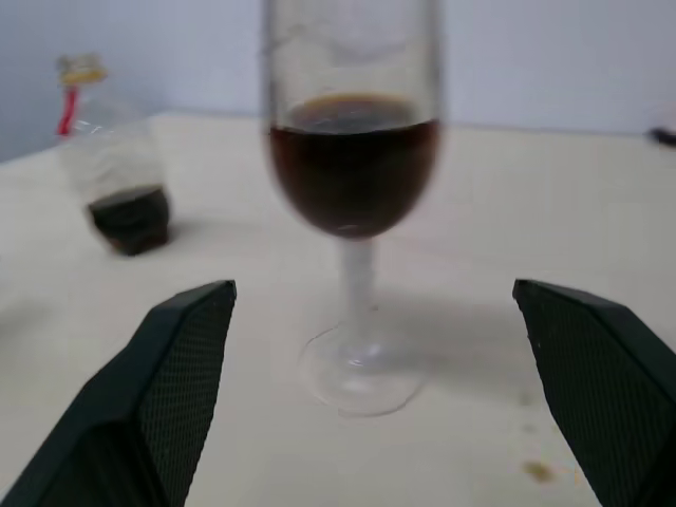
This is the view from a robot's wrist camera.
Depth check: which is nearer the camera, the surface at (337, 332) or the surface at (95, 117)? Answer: the surface at (337, 332)
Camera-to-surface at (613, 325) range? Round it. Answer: about 0.07 meters
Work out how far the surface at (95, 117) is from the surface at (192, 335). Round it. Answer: about 0.34 meters
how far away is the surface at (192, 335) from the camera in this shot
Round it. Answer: about 0.07 meters
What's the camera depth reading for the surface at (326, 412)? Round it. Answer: about 0.22 meters
